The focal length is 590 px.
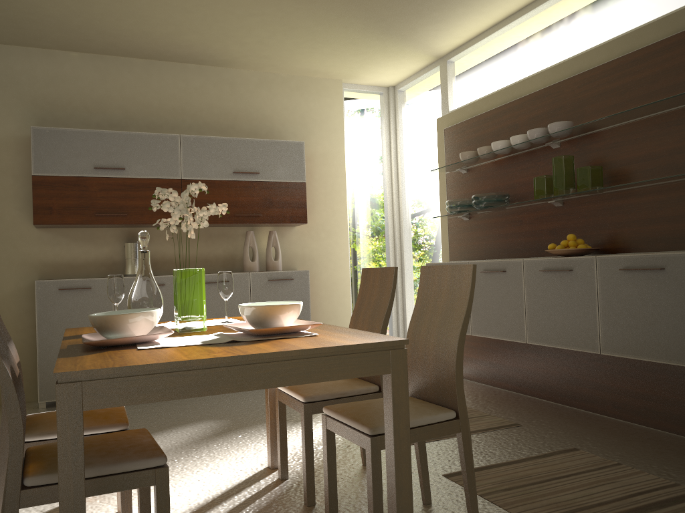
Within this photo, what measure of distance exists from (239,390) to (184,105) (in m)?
4.45

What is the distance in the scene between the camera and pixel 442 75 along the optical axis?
566cm

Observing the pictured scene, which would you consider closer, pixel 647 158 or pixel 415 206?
pixel 647 158

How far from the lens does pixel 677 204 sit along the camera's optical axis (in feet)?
10.9

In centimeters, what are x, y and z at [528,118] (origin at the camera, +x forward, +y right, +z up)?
(440, 138, 102)

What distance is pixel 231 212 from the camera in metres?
5.33

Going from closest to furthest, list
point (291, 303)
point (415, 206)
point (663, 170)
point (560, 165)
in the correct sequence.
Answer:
1. point (291, 303)
2. point (663, 170)
3. point (560, 165)
4. point (415, 206)

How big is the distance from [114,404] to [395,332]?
5114 mm

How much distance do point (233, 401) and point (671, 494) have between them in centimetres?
315

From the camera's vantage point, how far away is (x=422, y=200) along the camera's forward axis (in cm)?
608

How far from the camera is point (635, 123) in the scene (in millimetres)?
3556

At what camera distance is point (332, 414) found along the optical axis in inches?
89.7

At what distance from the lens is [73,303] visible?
15.7 ft

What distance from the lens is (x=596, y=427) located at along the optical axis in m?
3.59

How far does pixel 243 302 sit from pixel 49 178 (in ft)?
6.19

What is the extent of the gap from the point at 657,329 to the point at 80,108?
15.6 ft

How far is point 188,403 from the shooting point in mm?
4666

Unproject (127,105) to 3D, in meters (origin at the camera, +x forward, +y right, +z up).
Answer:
(5.33, -1.93, 1.36)

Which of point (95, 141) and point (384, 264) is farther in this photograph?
point (384, 264)

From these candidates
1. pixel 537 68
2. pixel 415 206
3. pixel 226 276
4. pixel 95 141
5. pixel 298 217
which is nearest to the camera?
pixel 226 276

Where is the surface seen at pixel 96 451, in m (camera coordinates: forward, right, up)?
(1.82, -0.75, -0.60)

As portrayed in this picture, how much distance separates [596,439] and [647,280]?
3.11 ft

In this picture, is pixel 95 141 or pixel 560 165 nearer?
pixel 560 165
